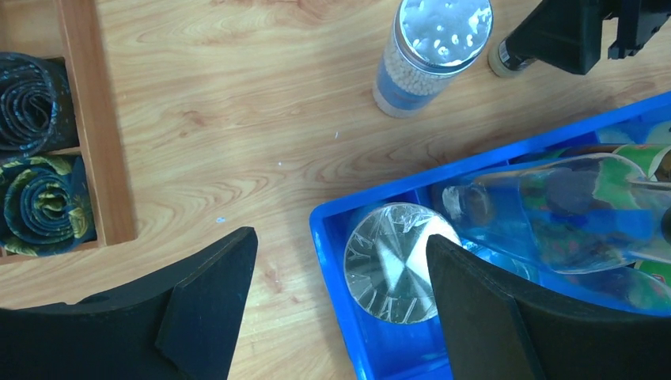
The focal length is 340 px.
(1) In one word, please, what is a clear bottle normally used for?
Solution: Storage
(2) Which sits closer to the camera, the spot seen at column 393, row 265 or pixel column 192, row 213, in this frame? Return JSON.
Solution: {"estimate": "spot seen at column 393, row 265"}
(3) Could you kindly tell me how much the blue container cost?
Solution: I'm sorry, but I can't tell the price of the blue container from this photo.
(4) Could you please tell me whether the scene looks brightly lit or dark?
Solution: The scene looks brightly lit.
